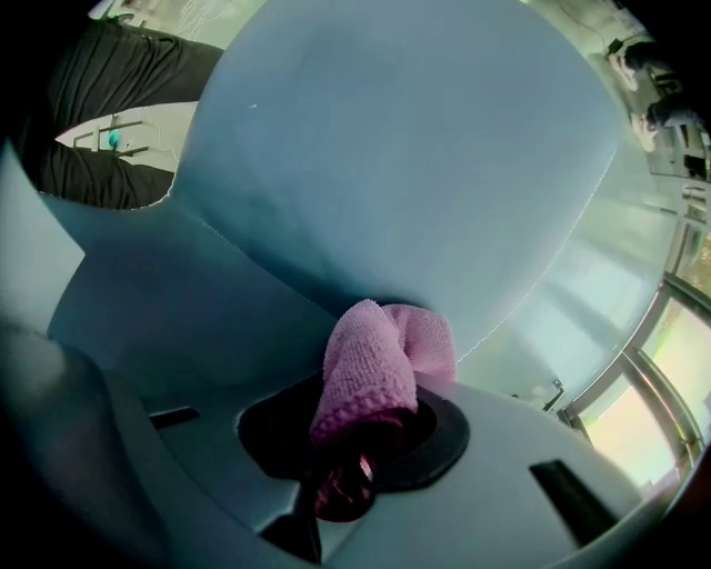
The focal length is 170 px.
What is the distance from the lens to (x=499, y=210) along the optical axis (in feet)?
0.318

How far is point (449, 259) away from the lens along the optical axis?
3.93 inches

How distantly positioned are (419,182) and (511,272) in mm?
92

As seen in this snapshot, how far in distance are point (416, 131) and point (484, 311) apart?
14.5 centimetres

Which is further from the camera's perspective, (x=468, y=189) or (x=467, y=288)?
(x=467, y=288)

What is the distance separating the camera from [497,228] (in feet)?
0.323

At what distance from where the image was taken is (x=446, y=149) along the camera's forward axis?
94 mm

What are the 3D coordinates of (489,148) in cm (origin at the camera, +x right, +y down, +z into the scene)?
(8.1, -8.3, 7.1)

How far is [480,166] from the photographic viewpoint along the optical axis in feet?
0.299

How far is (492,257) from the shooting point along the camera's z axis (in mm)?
110

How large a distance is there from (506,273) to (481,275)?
2.1 centimetres

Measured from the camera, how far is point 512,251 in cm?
9.1

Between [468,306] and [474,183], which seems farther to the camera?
[468,306]

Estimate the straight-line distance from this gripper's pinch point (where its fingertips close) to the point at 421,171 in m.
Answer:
0.128

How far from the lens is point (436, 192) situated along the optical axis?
8.8cm

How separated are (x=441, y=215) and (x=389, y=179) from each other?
0.038 meters

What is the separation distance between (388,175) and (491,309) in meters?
0.121

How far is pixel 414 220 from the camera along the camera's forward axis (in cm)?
9.5

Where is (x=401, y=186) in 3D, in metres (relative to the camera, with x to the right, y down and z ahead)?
(0.025, -0.057, 0.089)

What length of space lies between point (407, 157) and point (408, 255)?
0.060 meters

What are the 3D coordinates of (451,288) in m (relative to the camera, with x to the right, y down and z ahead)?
(0.064, 0.004, 0.106)

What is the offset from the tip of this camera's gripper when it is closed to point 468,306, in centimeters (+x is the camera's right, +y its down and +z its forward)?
(8.7, -3.6, 0.3)
